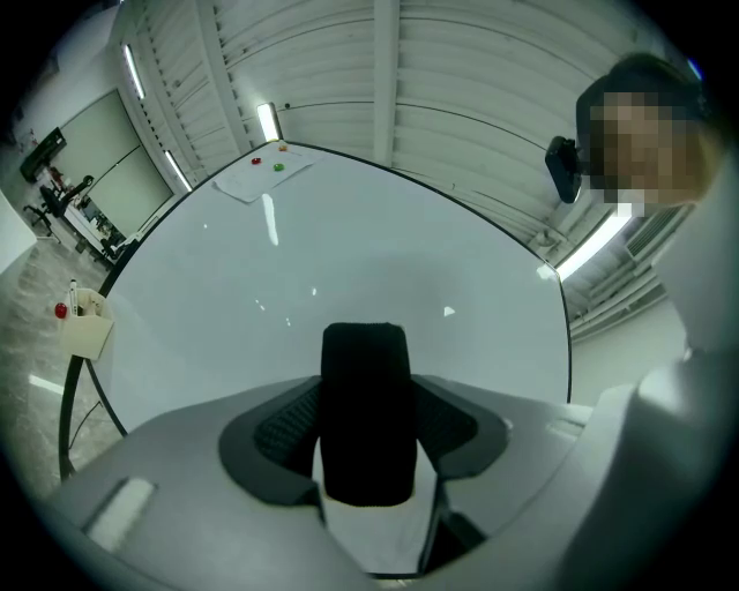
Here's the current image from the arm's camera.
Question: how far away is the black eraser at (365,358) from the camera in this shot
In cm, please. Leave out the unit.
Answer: 9.6

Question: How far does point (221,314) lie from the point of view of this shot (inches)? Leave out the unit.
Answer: 8.6

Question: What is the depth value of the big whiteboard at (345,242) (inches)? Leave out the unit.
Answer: 12.1

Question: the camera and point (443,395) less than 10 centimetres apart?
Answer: Yes

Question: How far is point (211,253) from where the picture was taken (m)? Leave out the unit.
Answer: 0.252

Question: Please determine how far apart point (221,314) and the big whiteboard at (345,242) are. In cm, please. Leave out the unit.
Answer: 23.9

